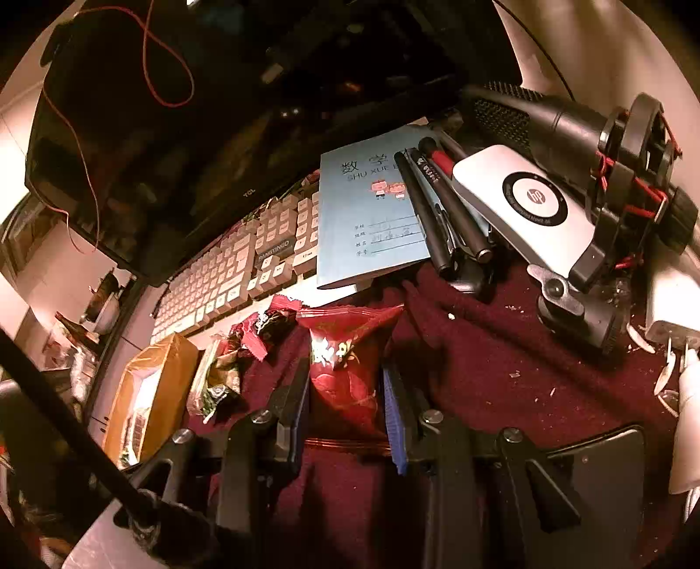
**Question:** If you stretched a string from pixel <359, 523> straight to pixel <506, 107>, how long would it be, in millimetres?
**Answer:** 237

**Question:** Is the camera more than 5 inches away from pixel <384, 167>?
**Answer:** yes

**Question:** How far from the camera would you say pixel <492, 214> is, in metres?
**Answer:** 0.121

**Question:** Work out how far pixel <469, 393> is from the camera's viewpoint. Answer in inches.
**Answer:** 4.3

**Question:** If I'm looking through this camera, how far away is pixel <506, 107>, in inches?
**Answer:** 4.3

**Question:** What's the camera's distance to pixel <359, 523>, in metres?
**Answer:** 0.095

